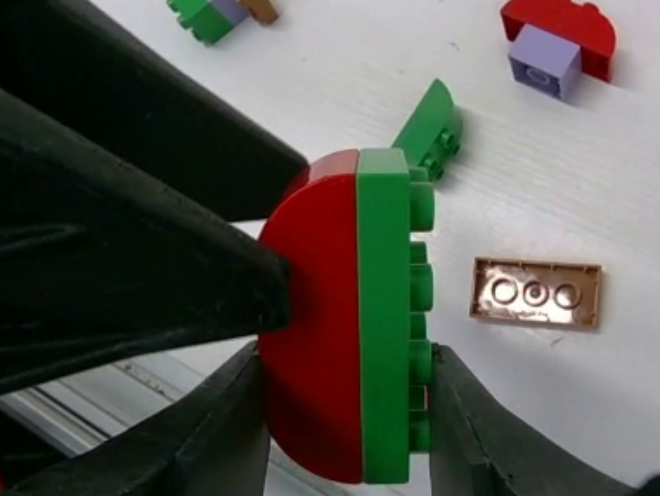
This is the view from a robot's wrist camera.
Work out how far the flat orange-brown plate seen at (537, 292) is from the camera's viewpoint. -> 34.3 cm
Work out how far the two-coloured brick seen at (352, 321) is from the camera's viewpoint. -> 12.8 cm
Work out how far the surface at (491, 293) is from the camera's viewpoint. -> 35.0 cm
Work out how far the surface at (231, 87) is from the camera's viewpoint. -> 44.4 cm
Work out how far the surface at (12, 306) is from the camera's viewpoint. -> 11.6 cm
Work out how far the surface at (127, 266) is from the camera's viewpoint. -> 11.3 cm
